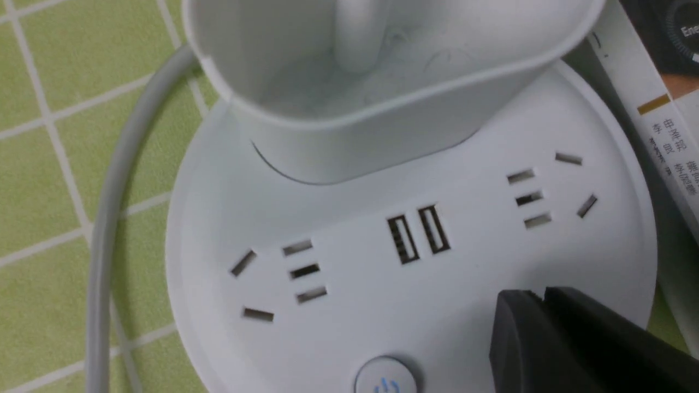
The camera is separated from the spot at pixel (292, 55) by 132 mm.
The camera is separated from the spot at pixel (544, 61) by 80 mm.
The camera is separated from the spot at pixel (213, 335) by 125 mm.
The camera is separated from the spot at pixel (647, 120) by 138 mm.
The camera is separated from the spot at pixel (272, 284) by 125 mm.
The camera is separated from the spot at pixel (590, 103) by 139 mm.
